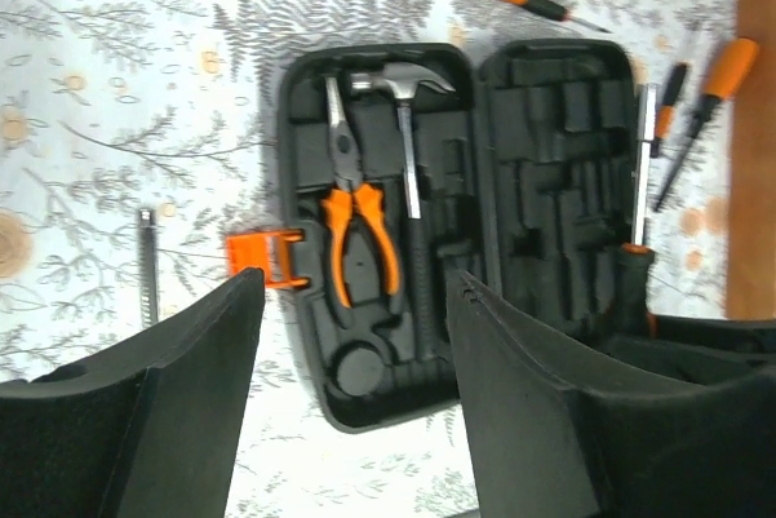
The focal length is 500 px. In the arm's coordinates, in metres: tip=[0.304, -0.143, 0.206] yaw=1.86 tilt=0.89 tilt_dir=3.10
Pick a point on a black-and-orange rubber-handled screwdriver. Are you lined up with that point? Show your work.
Black-and-orange rubber-handled screwdriver: at (674, 85)
Spot straight below the gripper: (244, 228)
Gap right in the picture ~ 0.385 m
Gap up in the picture ~ 0.122 m
Picture right, in the arm's axes = (cos(yaw), sin(yaw)) = (cos(1.86), sin(1.86)) = (-0.285, 0.958)
Picture up, in the arm's axes = (-sin(yaw), cos(yaw)) = (-0.958, -0.285)
Move = gap right * picture right + gap up * picture up = 0.385 * (-0.285, 0.958) + 0.122 * (-0.958, -0.285) = (-0.227, 0.334) m
Goal = tip + move = (0.304, -0.143) + (-0.227, 0.334) = (0.077, 0.191) m
Distance to move = sqrt((-0.227)**2 + 0.334**2) = 0.404 m
Lined up (within 0.02 m)? 0.404 >= 0.02, so no
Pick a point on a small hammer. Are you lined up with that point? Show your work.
Small hammer: at (398, 78)
Spot straight below the gripper: (244, 228)
Gap right in the picture ~ 0.096 m
Gap up in the picture ~ 0.100 m
Picture right, in the arm's axes = (cos(yaw), sin(yaw)) = (cos(1.86), sin(1.86)) = (-0.285, 0.958)
Picture up, in the arm's axes = (-sin(yaw), cos(yaw)) = (-0.958, -0.285)
Move = gap right * picture right + gap up * picture up = 0.096 * (-0.285, 0.958) + 0.100 * (-0.958, -0.285) = (-0.123, 0.063) m
Goal = tip + move = (0.304, -0.143) + (-0.123, 0.063) = (0.181, -0.080) m
Distance to move = sqrt((-0.123)**2 + 0.063**2) = 0.138 m
Lined up (within 0.02 m)? 0.138 >= 0.02, so no
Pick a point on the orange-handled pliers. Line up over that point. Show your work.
Orange-handled pliers: at (353, 191)
Spot straight below the gripper: (244, 228)
Gap right in the picture ~ 0.067 m
Gap up in the picture ~ 0.024 m
Picture right, in the arm's axes = (cos(yaw), sin(yaw)) = (cos(1.86), sin(1.86)) = (-0.285, 0.958)
Picture up, in the arm's axes = (-sin(yaw), cos(yaw)) = (-0.958, -0.285)
Move = gap right * picture right + gap up * picture up = 0.067 * (-0.285, 0.958) + 0.024 * (-0.958, -0.285) = (-0.042, 0.057) m
Goal = tip + move = (0.304, -0.143) + (-0.042, 0.057) = (0.262, -0.086) m
Distance to move = sqrt((-0.042)**2 + 0.057**2) = 0.071 m
Already lined up (within 0.02 m)? 0.071 >= 0.02, so no
